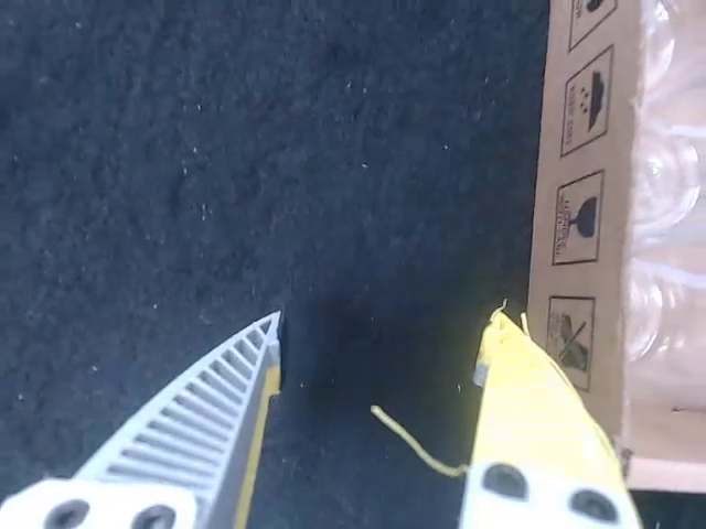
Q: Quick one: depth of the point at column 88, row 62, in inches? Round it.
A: 6 in
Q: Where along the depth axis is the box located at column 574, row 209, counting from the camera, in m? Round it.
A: 0.13 m
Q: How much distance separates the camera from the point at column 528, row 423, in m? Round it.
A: 0.09 m
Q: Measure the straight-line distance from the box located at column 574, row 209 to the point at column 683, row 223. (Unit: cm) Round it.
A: 6 cm
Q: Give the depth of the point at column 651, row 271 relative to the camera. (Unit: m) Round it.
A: 0.16 m
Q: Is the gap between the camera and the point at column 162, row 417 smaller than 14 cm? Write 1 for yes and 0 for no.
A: 1
